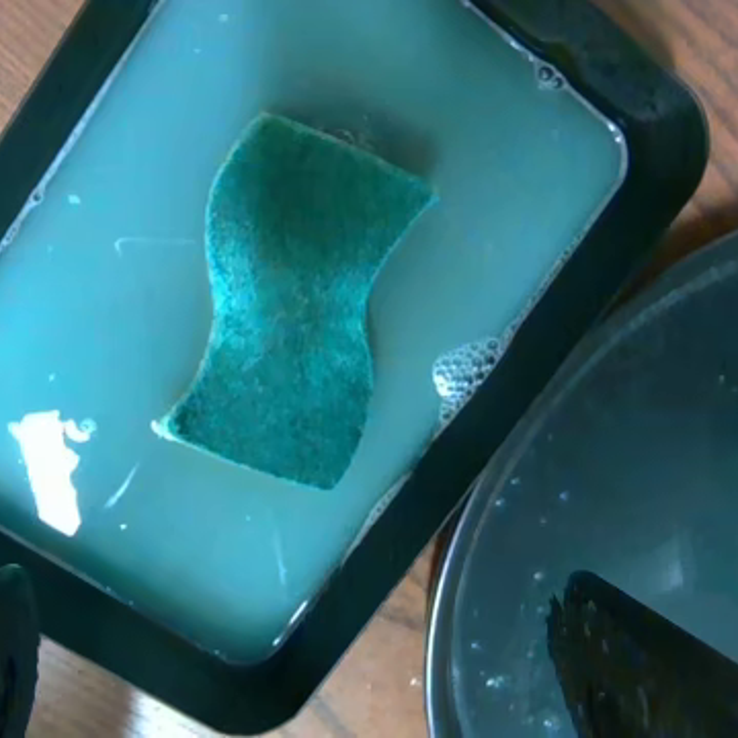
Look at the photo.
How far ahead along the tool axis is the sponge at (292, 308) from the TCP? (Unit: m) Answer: Around 0.130 meters.
